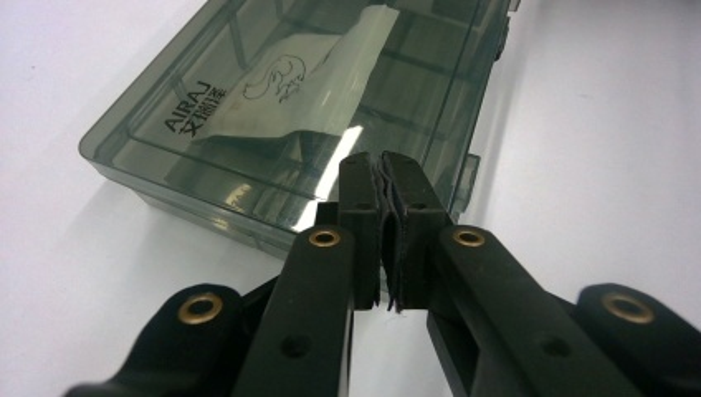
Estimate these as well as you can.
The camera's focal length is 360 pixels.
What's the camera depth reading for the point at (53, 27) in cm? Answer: ~21.6 centimeters.
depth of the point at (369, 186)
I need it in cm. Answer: ~9.6 centimeters.
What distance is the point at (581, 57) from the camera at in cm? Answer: ~23.8 centimeters.
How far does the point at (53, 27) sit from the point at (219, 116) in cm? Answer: ~12.6 centimeters.
